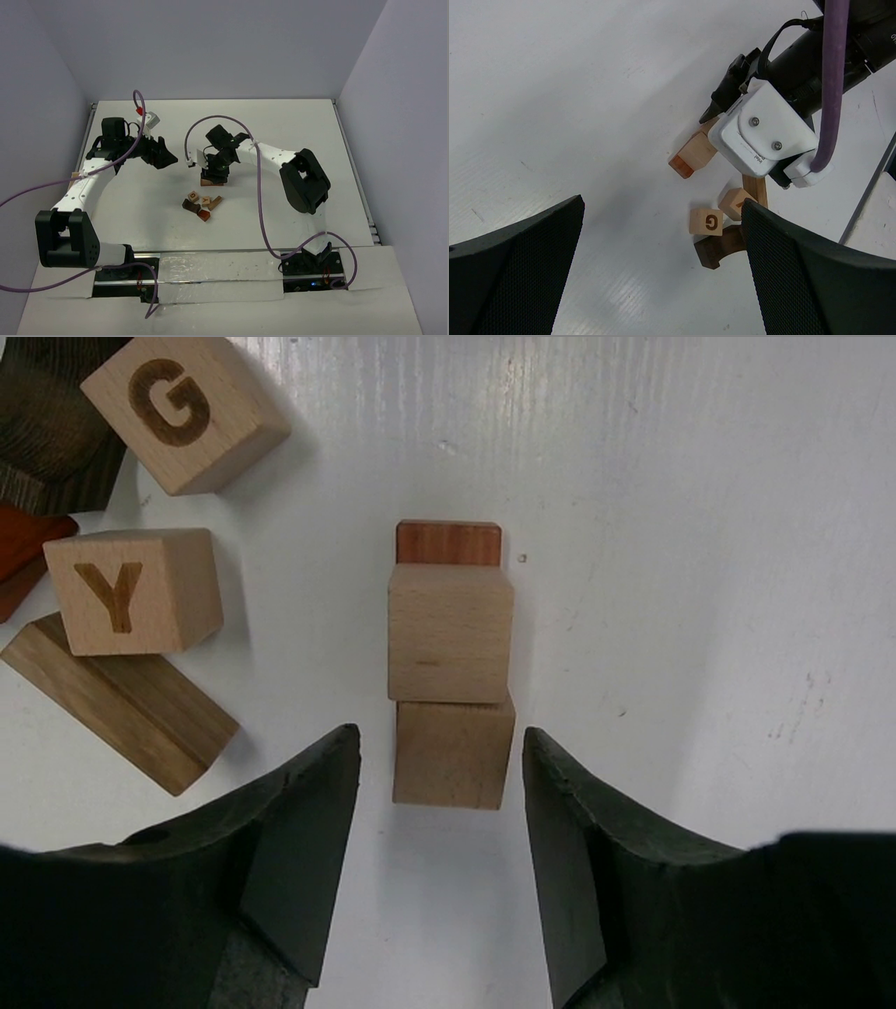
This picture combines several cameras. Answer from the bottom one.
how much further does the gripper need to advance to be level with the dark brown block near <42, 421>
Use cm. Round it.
About 5 cm
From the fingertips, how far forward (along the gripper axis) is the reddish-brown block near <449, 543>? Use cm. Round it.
About 4 cm
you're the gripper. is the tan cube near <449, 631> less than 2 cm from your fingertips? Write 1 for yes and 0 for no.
0
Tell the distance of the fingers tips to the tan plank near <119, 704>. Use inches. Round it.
About 3 in
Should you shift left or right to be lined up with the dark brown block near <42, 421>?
Left
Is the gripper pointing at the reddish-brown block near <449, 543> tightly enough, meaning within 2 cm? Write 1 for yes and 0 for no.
0
